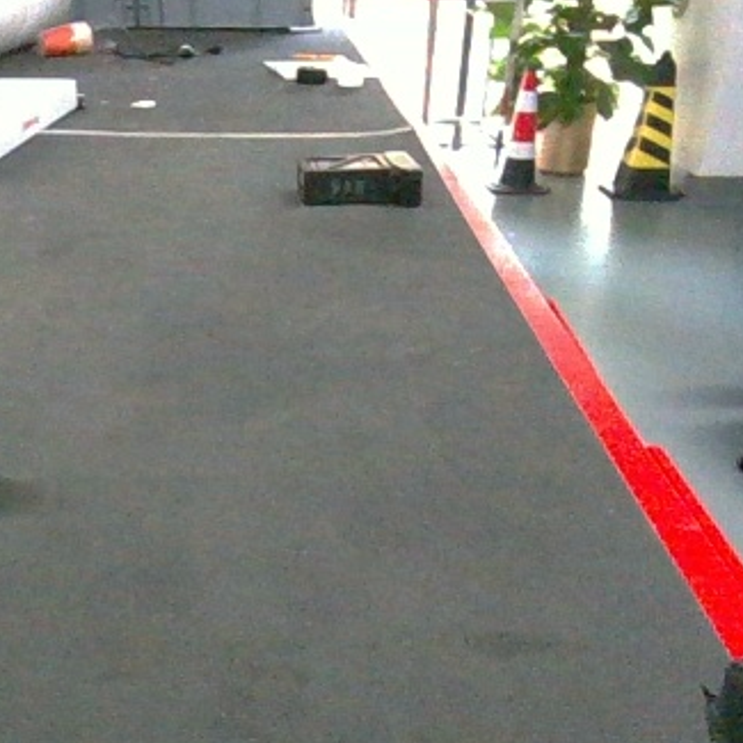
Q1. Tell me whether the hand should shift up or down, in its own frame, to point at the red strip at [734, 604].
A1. Down

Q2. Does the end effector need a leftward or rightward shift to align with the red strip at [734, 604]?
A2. Right

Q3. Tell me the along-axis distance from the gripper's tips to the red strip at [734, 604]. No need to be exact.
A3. Approximately 11 inches

